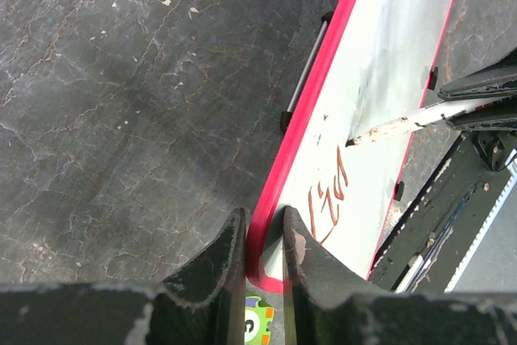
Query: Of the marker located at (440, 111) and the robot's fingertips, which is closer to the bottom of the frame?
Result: the robot's fingertips
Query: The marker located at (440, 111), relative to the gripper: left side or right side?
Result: right
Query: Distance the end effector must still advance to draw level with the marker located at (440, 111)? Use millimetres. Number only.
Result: 57
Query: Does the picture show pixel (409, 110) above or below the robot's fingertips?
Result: above
